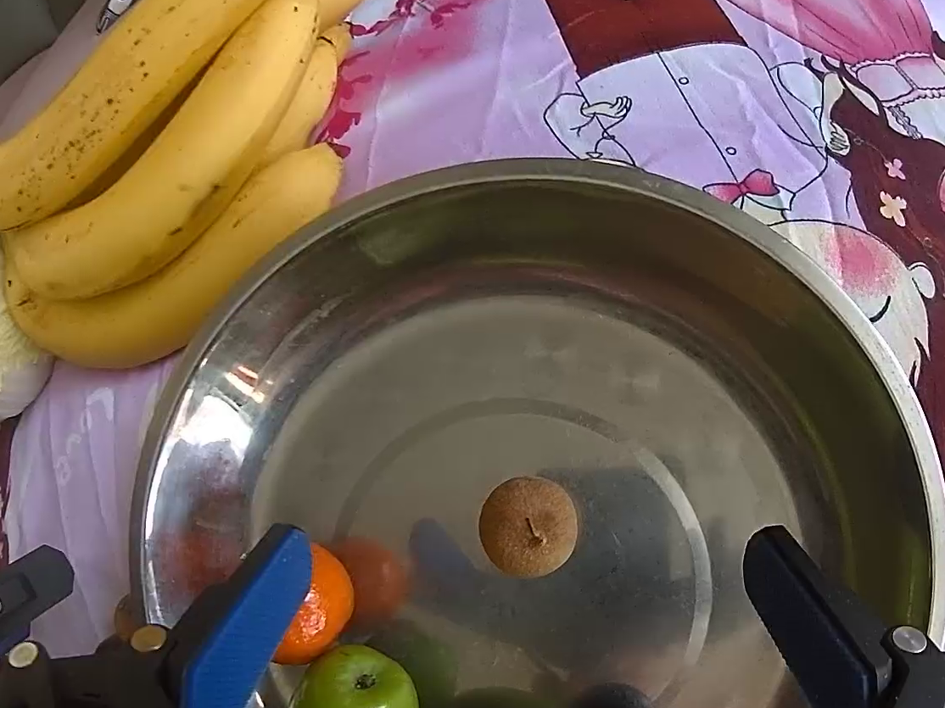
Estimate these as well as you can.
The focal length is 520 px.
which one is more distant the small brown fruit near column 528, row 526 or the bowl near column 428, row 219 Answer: the bowl
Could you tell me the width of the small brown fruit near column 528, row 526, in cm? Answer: 2.5cm
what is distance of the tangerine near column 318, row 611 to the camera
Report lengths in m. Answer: 0.118m
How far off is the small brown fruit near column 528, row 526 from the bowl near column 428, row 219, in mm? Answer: 88mm
